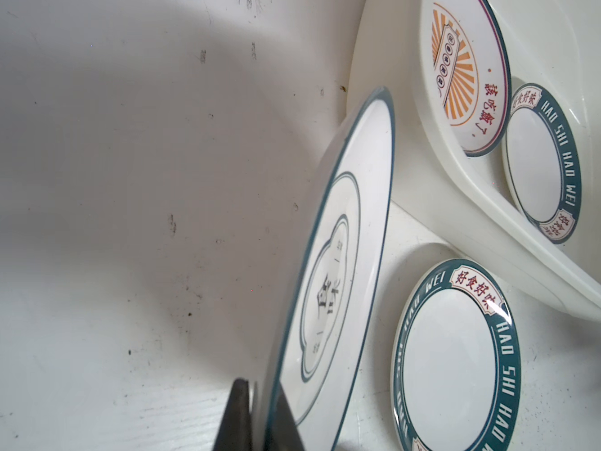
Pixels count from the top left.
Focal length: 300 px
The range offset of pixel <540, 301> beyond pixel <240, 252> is 8.8 in.
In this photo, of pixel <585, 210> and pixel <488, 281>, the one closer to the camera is pixel <488, 281>.
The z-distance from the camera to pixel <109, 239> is 6.0 in.
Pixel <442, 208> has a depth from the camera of 9.9 in.
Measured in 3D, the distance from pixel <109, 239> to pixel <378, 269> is 6.4 in.
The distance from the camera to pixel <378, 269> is 8.1 in.
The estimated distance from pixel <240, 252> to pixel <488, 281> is 10.0 in.
